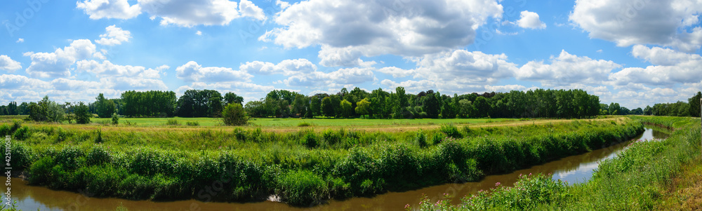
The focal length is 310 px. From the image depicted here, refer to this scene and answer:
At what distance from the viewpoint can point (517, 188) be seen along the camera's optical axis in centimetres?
1014

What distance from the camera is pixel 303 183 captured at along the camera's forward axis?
14.6 meters

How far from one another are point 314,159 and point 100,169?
11227 mm

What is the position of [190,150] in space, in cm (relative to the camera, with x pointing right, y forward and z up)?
(-1089, 2127, -305)

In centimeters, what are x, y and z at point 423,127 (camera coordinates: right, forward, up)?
(708, 3052, -219)

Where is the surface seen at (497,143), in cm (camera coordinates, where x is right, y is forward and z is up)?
(999, 2138, -259)

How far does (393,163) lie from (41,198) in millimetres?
17519

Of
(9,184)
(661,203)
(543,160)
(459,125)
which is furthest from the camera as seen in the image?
(459,125)

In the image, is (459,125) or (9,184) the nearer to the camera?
(9,184)

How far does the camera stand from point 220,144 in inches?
883

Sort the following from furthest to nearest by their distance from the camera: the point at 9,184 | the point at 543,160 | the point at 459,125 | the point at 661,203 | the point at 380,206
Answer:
the point at 459,125 → the point at 543,160 → the point at 9,184 → the point at 380,206 → the point at 661,203

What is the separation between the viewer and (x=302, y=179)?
14789 mm

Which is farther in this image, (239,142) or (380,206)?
(239,142)

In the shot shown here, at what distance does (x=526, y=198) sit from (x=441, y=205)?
2.70m

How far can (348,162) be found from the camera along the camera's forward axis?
16.3 m

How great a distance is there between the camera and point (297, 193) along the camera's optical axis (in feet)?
46.7

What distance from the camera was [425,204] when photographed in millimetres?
9008

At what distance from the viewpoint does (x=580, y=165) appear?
23797 millimetres

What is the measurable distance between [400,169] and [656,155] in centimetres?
1182

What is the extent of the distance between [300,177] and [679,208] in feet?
42.2

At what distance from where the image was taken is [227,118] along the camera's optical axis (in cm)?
4306

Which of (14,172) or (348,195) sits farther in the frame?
(14,172)

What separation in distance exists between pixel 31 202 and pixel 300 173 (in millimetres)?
12399
